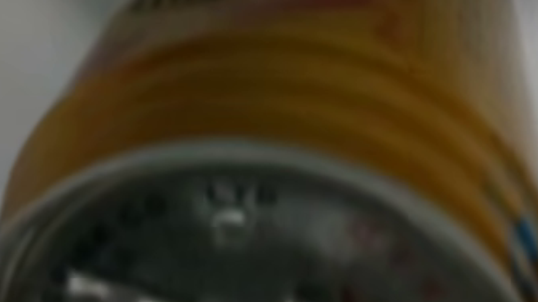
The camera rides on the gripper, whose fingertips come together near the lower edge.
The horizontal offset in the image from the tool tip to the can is 0.6 centimeters to the left.
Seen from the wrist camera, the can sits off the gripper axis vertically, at 2.7 centimeters up.
